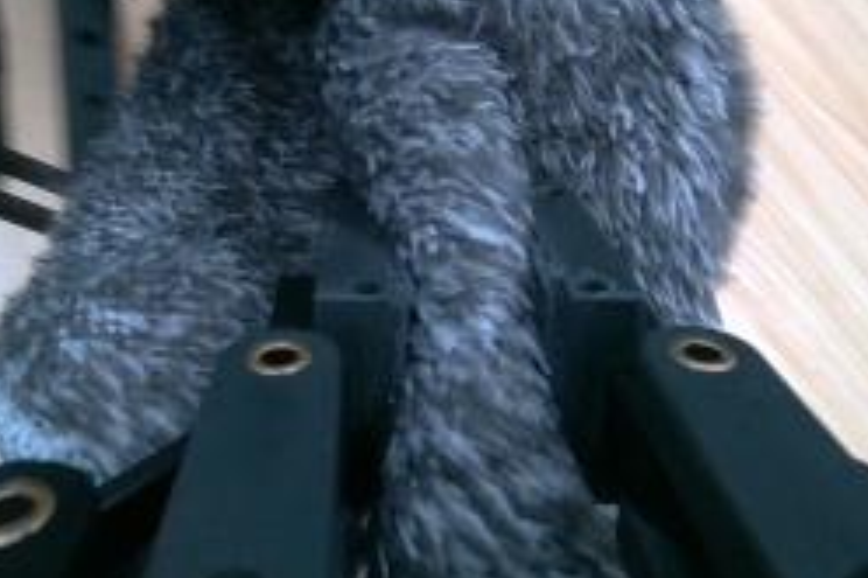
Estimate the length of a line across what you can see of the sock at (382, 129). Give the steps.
True size ≈ 8.5 cm
Opposite edges: (153, 48), (727, 252)
Size in pixels = √((727 - 153)² + (252 - 48)²) = 609 px
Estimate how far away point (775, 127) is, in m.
0.282
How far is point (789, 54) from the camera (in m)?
0.307
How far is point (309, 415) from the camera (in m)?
0.062
